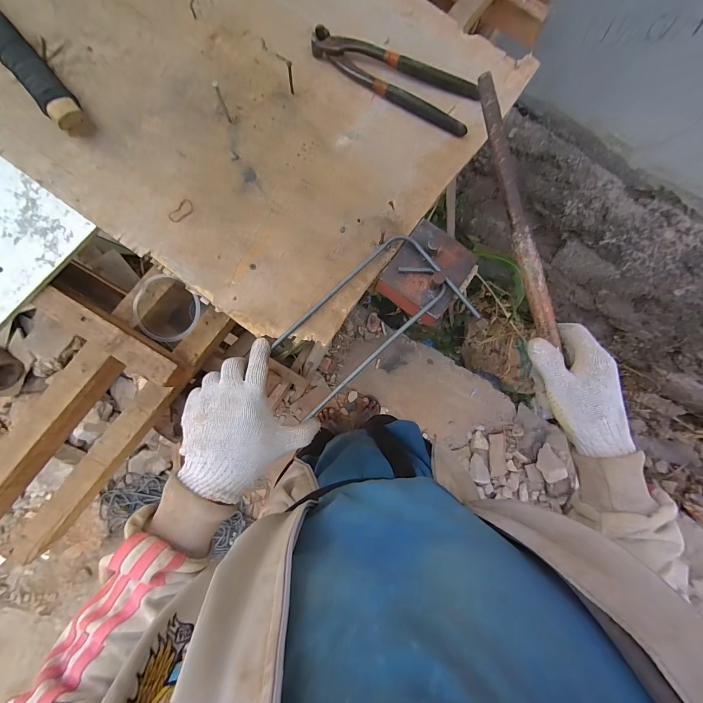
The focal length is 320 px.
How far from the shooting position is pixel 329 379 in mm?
1410

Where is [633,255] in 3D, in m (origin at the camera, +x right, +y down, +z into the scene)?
(1.028, -0.351, 1.162)

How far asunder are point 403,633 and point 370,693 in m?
0.031

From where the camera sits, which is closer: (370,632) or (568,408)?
(370,632)

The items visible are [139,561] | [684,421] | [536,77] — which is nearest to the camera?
[139,561]

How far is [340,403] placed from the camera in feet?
4.629

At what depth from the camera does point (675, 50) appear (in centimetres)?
71.9

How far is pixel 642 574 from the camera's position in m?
0.208

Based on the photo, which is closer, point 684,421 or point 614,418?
point 614,418

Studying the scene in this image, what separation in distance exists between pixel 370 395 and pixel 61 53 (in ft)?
4.001

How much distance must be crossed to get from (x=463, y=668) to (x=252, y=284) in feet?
1.265

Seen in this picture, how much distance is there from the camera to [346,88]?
412 millimetres

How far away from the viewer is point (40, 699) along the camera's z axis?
247mm

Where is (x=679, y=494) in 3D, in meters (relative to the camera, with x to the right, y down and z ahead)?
(1.897, 0.829, 1.843)

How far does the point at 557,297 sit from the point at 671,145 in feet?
2.516

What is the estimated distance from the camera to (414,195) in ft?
1.344

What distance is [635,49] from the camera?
0.754 meters

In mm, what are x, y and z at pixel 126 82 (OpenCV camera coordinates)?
(-284, -339, 402)

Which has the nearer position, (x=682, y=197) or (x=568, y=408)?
(x=568, y=408)

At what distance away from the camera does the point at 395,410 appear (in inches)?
55.36

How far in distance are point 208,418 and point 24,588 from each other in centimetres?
164.4

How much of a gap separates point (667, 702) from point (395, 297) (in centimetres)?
37.4

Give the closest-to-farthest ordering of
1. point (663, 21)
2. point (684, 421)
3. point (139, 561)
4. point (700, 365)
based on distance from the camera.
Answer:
point (139, 561)
point (663, 21)
point (700, 365)
point (684, 421)
